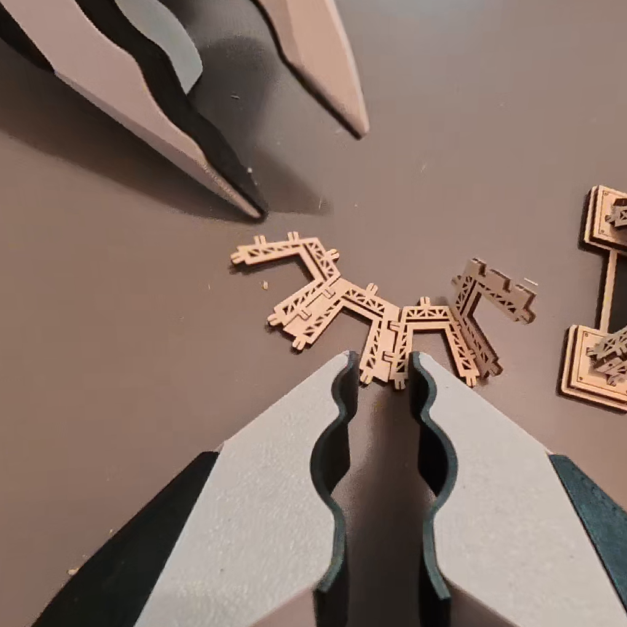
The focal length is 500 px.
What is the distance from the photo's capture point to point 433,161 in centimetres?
19.0

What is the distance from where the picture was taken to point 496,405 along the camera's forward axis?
0.488ft

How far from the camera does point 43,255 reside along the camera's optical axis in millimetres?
169

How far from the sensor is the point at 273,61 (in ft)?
0.679

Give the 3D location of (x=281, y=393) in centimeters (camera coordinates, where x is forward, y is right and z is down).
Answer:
(15.0, -0.8, 2.6)

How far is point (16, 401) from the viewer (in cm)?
14.8

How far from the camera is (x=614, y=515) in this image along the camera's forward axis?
0.070 metres

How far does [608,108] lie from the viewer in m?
0.204

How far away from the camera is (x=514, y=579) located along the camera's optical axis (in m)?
0.061

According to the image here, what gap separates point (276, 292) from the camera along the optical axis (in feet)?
0.541

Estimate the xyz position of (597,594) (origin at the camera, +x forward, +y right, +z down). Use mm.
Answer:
(57, 39, 39)

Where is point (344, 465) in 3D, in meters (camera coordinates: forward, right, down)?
(0.107, 0.008, 0.035)
